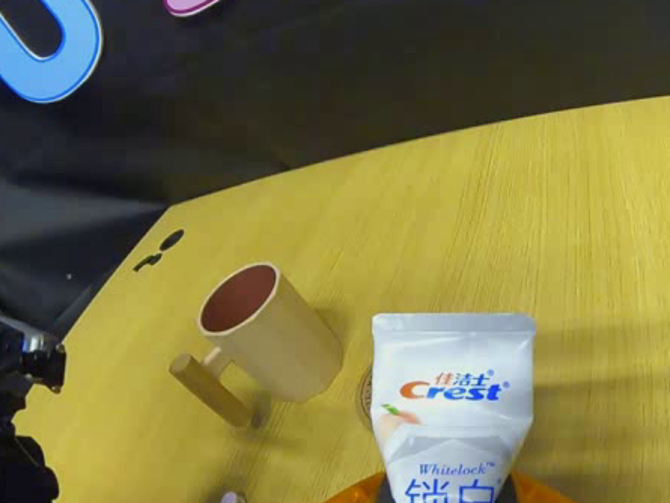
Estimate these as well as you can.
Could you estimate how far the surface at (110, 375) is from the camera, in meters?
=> ~0.604 meters
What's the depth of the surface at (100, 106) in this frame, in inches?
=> ~27.4 inches
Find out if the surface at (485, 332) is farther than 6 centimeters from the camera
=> yes
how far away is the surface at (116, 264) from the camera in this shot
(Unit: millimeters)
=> ~1014 millimeters
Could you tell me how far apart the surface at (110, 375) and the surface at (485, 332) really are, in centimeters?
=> ~61.6 centimeters
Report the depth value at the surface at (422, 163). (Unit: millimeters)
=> ~596 millimeters
